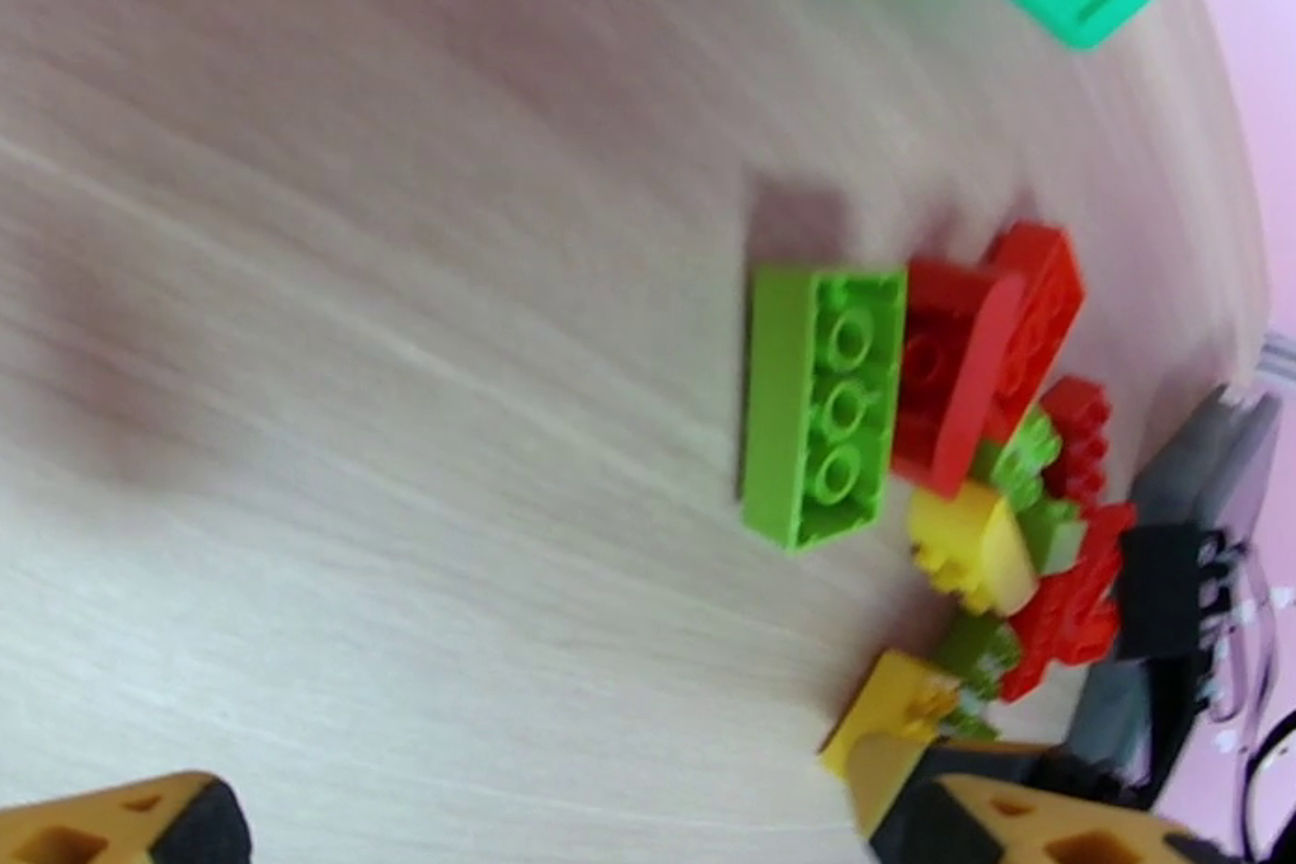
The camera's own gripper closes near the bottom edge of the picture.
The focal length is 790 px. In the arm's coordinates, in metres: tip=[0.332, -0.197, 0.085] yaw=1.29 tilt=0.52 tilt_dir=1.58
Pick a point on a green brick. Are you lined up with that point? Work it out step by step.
Green brick: pixel (829, 328)
Going straight down, the gripper lands at: (394, 575)
Error right in the picture ≈ 0.092 m
Error up in the picture ≈ 0.047 m
Picture right, in the arm's axes = (cos(yaw), sin(yaw)) = (cos(1.29), sin(1.29)) = (0.277, 0.961)
Picture up, in the arm's axes = (-sin(yaw), cos(yaw)) = (-0.961, 0.277)
Move = error right · picture right + error up · picture up = 0.092 · (0.277, 0.961) + 0.047 · (-0.961, 0.277) = (-0.020, 0.101) m
Goal = tip + move = (0.332, -0.197) + (-0.020, 0.101) = (0.312, -0.096) m
Distance to move = √((-0.020)² + 0.101²) = 0.103 m
Lined up (within 0.02 m)? 0.103 ≥ 0.02, so no
